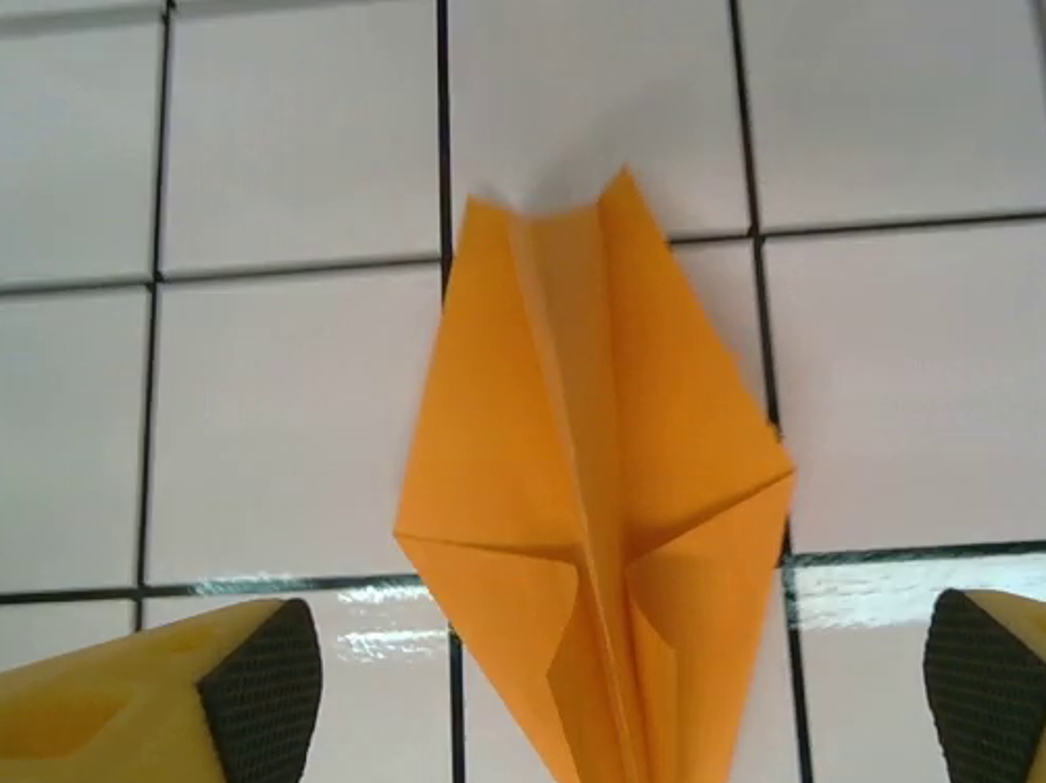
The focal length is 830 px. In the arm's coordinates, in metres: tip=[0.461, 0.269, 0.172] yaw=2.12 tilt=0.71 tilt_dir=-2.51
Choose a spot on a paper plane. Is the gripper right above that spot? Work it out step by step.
Paper plane: pixel (594, 494)
Spot straight below the gripper: (658, 579)
Offset right in the picture ≈ -0.017 m
Offset up in the picture ≈ 0.023 m
Picture right, in the arm's axes = (cos(yaw), sin(yaw)) = (cos(2.12), sin(2.12)) = (-0.522, 0.853)
Picture up, in the arm's axes = (-sin(yaw), cos(yaw)) = (-0.853, -0.522)
Move = offset right × picture right + offset up × picture up = -0.017 × (-0.522, 0.853) + 0.023 × (-0.853, -0.522) = (-0.011, -0.027) m
Goal = tip + move = (0.461, 0.269) + (-0.011, -0.027) = (0.450, 0.242) m
Length of the move = √((-0.011)² + (-0.027)²) = 0.029 m
Lined up (within 0.02 m)? 0.029 ≥ 0.02, so no
